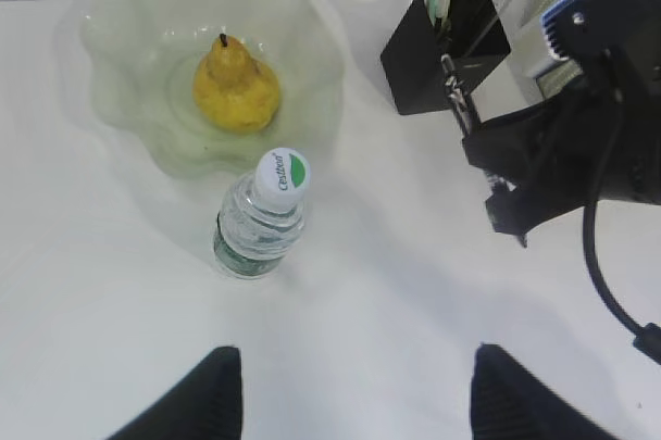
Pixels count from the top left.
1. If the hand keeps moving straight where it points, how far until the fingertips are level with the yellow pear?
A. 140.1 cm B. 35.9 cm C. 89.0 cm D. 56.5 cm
B. 35.9 cm
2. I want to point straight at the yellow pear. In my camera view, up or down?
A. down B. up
B. up
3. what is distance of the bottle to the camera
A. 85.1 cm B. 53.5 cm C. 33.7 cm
C. 33.7 cm
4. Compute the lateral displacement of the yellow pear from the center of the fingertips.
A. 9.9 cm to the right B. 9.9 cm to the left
B. 9.9 cm to the left
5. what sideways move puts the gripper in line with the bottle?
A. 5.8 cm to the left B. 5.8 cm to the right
A. 5.8 cm to the left
